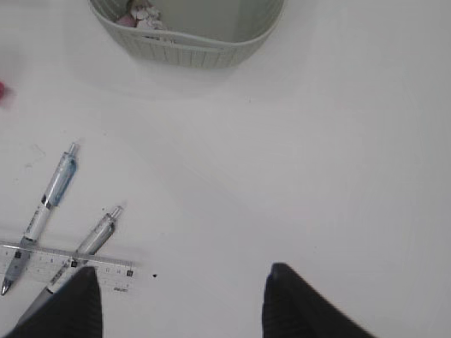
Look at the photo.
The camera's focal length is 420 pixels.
Quick check: is the basket at (197,43) to the right of the end effector? Answer in JSON. -> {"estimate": true}
Hey, if I want the gripper to line up with the basket at (197,43), should it head down or up in the picture? Answer in JSON. -> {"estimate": "up"}
